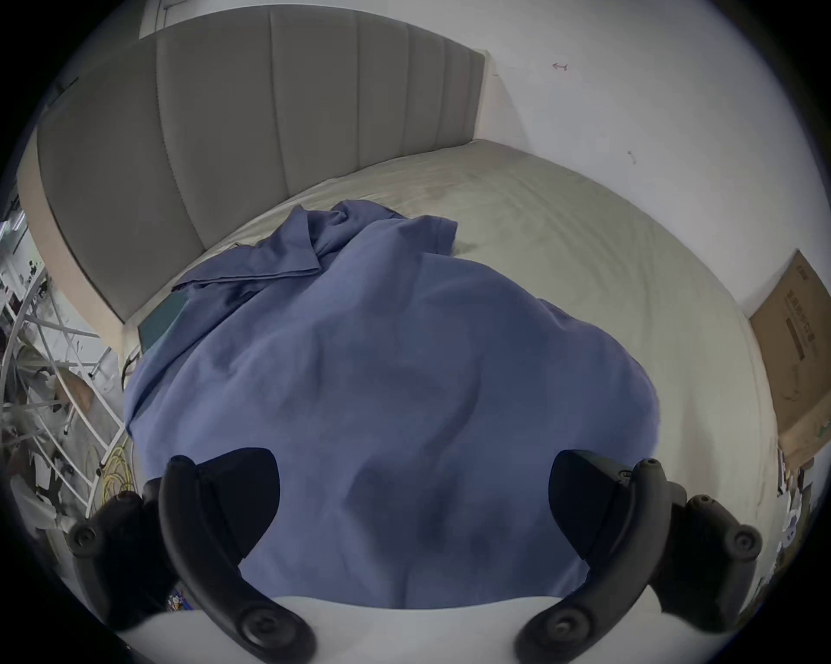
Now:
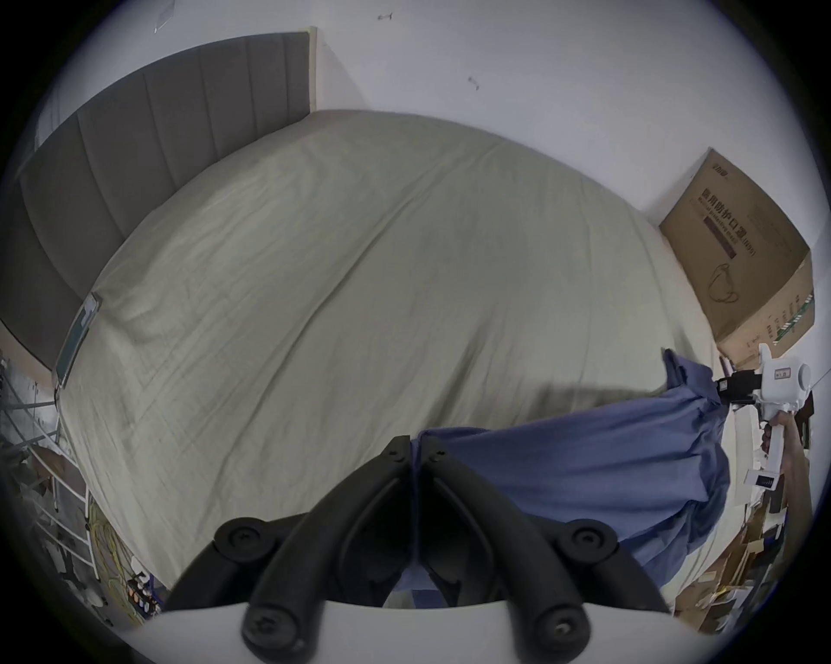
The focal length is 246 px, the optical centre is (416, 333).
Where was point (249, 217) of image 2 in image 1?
[534, 249]
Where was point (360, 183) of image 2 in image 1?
[612, 252]
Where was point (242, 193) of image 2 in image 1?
[496, 210]
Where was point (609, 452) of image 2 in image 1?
out of view
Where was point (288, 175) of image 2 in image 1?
[538, 211]
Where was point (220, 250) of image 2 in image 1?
[524, 279]
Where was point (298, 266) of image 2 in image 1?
[622, 336]
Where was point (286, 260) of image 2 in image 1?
[610, 326]
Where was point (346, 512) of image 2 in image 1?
on the gripper
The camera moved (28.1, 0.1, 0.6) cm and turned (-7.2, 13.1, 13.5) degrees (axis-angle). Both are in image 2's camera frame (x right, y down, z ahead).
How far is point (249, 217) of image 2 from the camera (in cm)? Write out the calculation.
Same point in image 1: (534, 249)
Lens distortion: too large to triangulate
Estimated depth ~ 26.5 cm
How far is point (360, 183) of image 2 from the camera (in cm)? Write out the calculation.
Same point in image 1: (612, 252)
Lens distortion: too large to triangulate
Estimated depth ~ 32.5 cm
